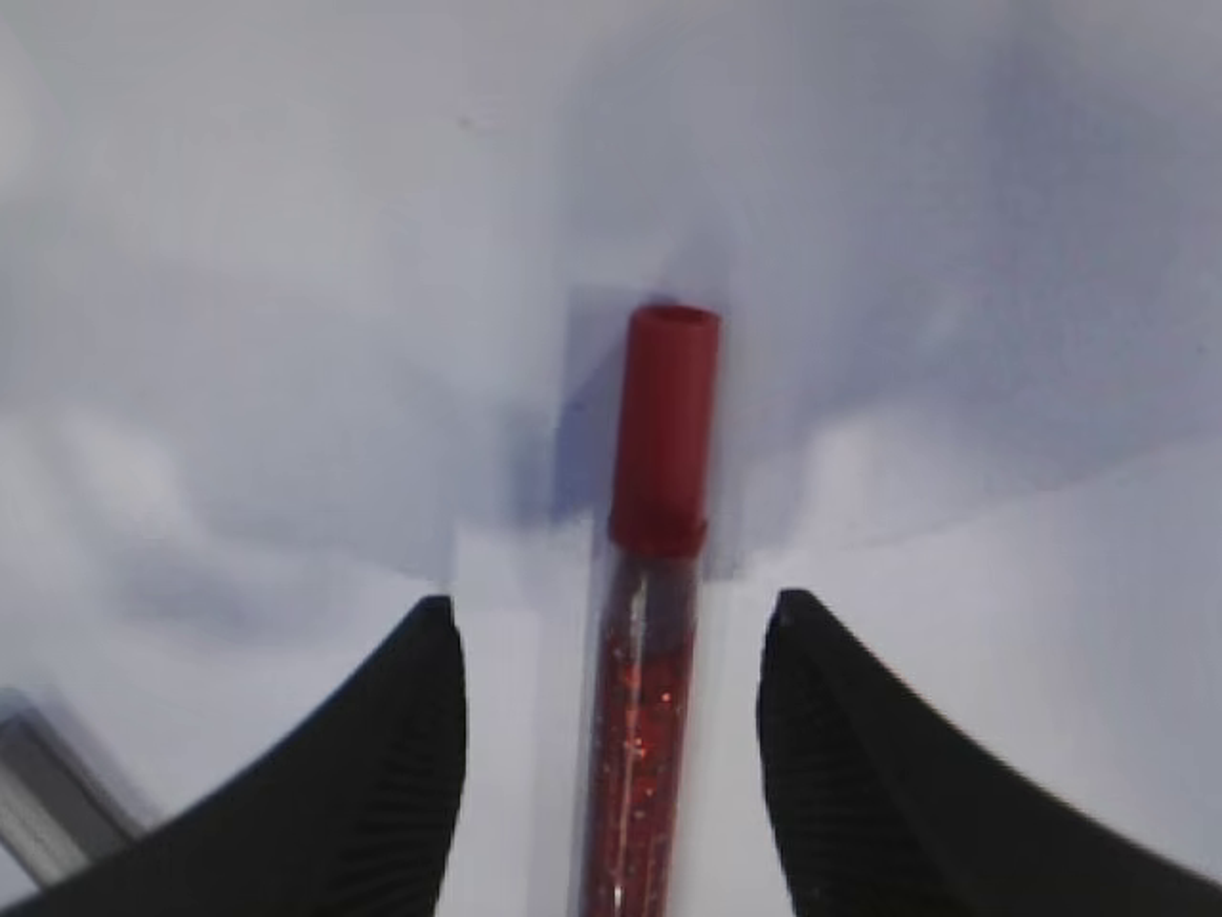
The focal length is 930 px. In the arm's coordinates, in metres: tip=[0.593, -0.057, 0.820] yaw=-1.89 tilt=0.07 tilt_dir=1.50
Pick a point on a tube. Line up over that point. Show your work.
Tube: at (642, 744)
Spot straight below the gripper: (610, 556)
Offset right in the picture ≈ 0.005 m
Offset up in the picture ≈ -0.028 m
Picture right, in the arm's axes = (cos(yaw), sin(yaw)) = (cos(-1.89), sin(-1.89)) = (-0.314, -0.949)
Picture up, in the arm's axes = (-sin(yaw), cos(yaw)) = (0.949, -0.314)
Move = offset right * picture right + offset up * picture up = 0.005 * (-0.314, -0.949) + (-0.028) * (0.949, -0.314) = (-0.028, 0.004) m
Target = tip + move = (0.593, -0.057) + (-0.028, 0.004) = (0.565, -0.053) m
Length of the move = sqrt((-0.028)^2 + 0.004^2) = 0.028 m
Lined up before the move (within 0.02 m)? 0.028 >= 0.02, so no
